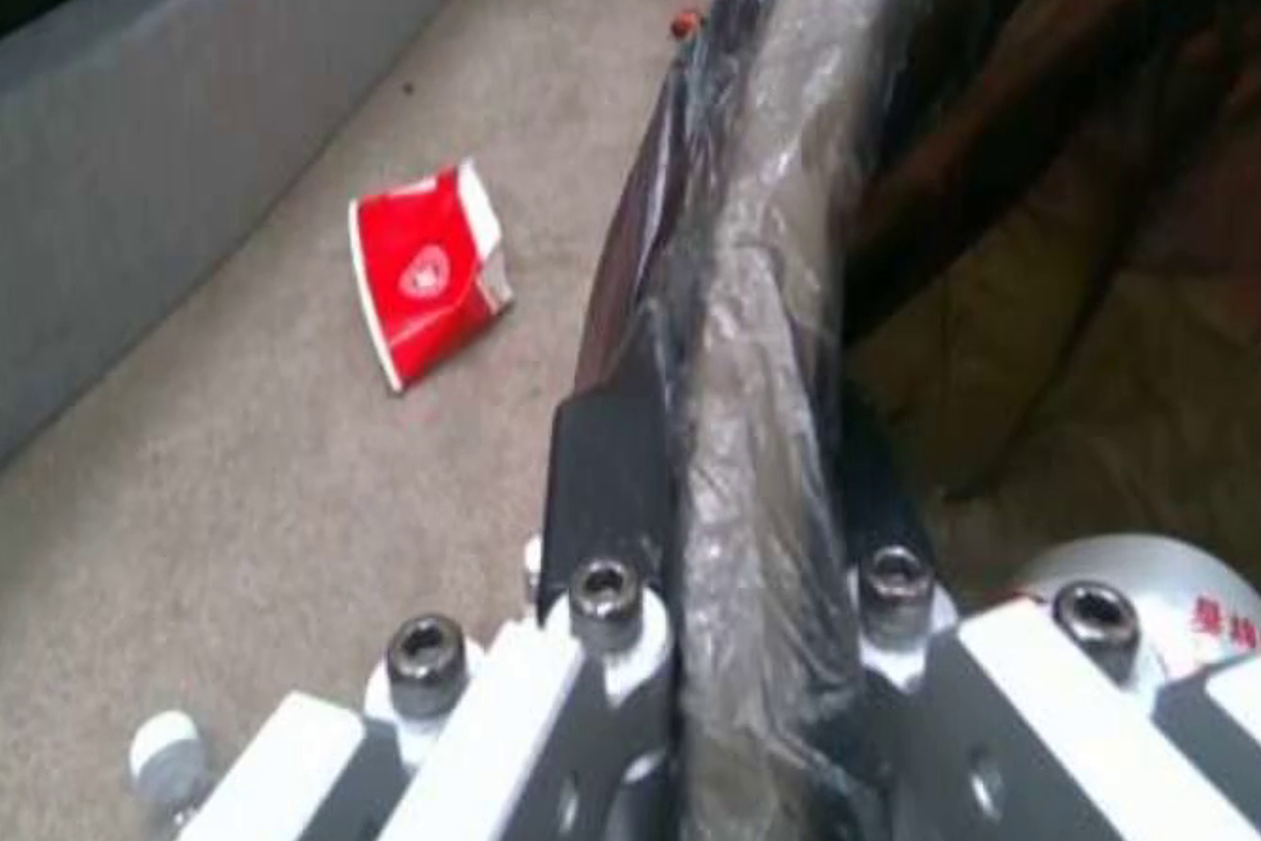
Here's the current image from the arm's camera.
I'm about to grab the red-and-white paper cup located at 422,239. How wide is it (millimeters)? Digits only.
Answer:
102
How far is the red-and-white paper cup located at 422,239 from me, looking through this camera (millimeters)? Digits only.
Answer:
681
